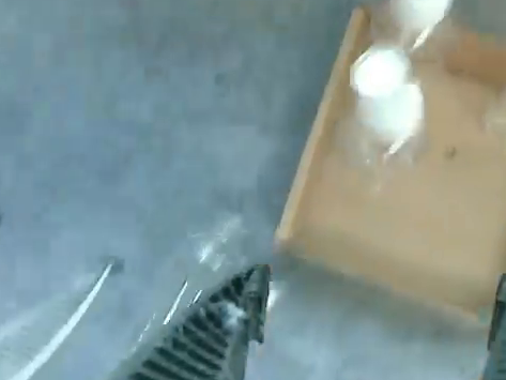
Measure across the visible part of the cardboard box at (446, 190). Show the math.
Real size ~ 15.6 cm
Endpoints: (411, 295), (497, 43)
Apparent size = sqrt((497 - 411)**2 + (295 - 43)**2) = 266 px
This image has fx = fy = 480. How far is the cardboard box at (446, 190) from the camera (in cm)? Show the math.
Distance = focal length * real size / apparent size = 480 * 15.6 / 266 = 28.2 cm
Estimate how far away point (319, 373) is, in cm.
28.6
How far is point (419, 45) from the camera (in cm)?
23.5
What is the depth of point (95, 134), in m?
0.32
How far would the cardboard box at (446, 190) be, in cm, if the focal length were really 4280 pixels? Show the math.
Distance = focal length * real size / apparent size = 4280 * 15.6 / 266 = 251.0 cm
